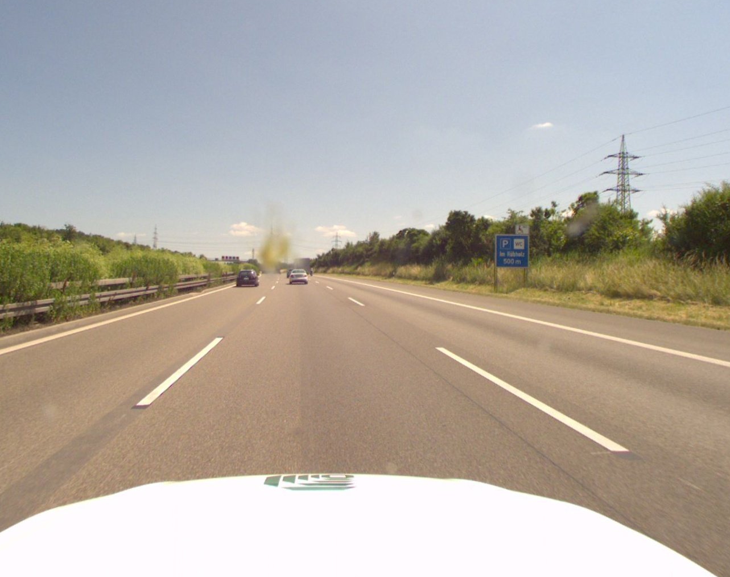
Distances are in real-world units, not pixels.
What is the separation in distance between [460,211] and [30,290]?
43.8m

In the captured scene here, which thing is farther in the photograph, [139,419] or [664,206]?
[664,206]

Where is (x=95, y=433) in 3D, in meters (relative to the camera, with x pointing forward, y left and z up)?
(4.97, 2.55, -1.34)

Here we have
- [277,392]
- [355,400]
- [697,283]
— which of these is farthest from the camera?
[697,283]

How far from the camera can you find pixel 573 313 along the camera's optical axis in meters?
19.2

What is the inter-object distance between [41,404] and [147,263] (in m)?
18.6

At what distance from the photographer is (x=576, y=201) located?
119ft

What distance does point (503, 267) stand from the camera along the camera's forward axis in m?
34.4

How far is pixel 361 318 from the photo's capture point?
16996 mm

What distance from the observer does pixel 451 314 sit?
18250 millimetres

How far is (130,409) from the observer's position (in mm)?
5824

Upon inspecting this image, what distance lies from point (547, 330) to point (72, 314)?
1256 centimetres

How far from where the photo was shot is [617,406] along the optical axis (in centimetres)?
640

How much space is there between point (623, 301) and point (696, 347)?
13136 mm

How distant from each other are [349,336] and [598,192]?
28.6 metres

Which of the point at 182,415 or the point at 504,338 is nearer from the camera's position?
the point at 182,415

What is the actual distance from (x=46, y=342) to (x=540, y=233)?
1392 inches

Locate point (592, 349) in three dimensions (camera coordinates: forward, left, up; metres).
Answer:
(10.80, -4.08, -1.08)

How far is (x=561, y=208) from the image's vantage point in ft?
130

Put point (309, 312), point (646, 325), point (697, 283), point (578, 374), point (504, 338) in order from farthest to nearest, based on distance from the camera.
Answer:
1. point (697, 283)
2. point (309, 312)
3. point (646, 325)
4. point (504, 338)
5. point (578, 374)

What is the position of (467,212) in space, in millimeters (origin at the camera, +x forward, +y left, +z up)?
(52444, -9154, 7015)

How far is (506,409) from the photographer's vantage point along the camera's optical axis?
6157 mm

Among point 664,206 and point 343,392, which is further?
point 664,206
